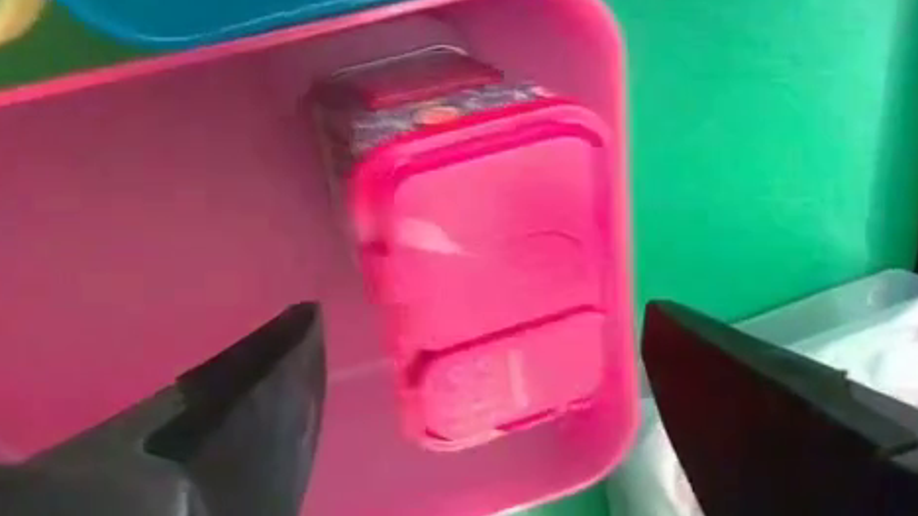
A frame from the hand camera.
Give the vertical distance between the gripper's pointing direction and the magenta spice tin at <475, 259> in the hand-mounted camera view. Measure in cm. 1.2 centimeters up
Do you know how far the fingertips are from the pink tray at <95, 279>? Measure in cm. 12.5 centimeters
From where this photo was taken, how far away is the magenta spice tin at <475, 259>? Measure in cm. 10.7 centimeters
